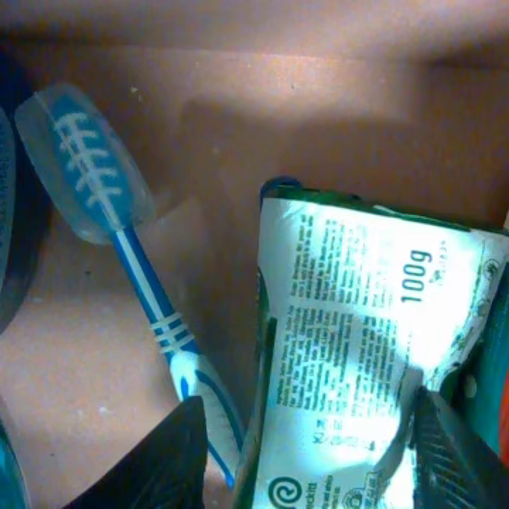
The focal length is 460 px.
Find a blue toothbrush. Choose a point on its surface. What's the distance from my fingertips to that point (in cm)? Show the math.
Where the fingertips would meet: at (291, 421), depth ≈ 9.5 cm
Blue toothbrush: at (88, 171), depth ≈ 10.3 cm
Ahead = object depth - fingertip depth = 10.3 - 9.5 = 0.8 cm
Right of the fingertips ≈ -4.6 cm
Down from the fingertips ≈ -5.3 cm
Straight-line distance = √(ahead² + right² + down²) = √(0.8² + (-4.6)² + (-5.3)²) = 7.1 cm
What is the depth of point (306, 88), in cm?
11.9
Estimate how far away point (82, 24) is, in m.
0.110
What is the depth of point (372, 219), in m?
0.086
